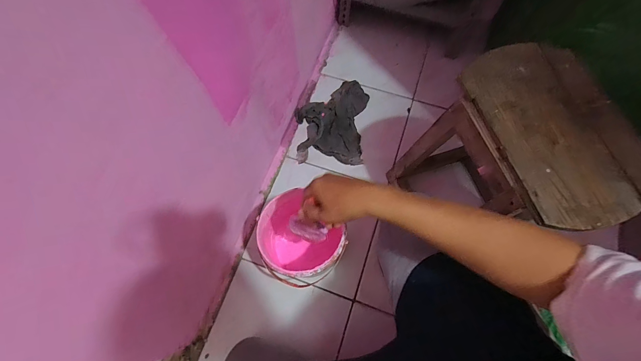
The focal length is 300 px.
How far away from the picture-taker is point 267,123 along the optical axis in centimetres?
70.5

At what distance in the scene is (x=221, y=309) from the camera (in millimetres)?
732

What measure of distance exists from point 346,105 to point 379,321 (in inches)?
22.92

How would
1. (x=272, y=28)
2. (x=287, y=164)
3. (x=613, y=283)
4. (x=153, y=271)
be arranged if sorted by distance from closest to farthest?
(x=613, y=283) < (x=153, y=271) < (x=272, y=28) < (x=287, y=164)

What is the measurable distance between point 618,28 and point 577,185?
28.4 cm

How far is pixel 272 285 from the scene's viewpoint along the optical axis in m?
0.747

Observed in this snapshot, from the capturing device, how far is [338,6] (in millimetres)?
956

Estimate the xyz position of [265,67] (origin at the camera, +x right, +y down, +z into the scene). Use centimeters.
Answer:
(-10.7, -22.2, 59.3)

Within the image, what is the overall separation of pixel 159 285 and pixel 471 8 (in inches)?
37.58

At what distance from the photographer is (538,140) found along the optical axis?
1.411 ft

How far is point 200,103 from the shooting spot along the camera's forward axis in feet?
1.435

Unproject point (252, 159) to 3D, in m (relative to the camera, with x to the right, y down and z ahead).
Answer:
(-0.159, -0.049, 0.703)

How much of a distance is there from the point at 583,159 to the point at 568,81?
0.134 m

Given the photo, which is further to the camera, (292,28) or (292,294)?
(292,294)

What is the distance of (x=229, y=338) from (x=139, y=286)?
1.202 feet

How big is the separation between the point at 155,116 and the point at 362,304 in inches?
23.50

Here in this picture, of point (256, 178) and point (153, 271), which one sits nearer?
point (153, 271)

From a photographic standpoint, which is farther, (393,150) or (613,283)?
(393,150)

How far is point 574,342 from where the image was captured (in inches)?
10.93

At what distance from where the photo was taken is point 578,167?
41.4 cm

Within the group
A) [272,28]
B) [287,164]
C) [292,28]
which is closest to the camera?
[272,28]

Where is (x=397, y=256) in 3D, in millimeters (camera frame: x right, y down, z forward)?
(126, 124, 492)

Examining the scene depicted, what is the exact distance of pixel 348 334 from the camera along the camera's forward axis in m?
0.709
